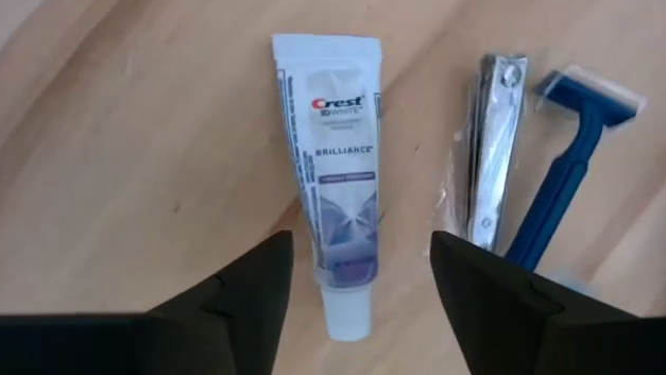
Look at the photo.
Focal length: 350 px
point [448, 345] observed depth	15.0 cm
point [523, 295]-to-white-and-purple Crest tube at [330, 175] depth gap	4.0 cm
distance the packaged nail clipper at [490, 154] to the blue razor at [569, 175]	3.4 cm
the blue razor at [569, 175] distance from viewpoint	13.0 cm
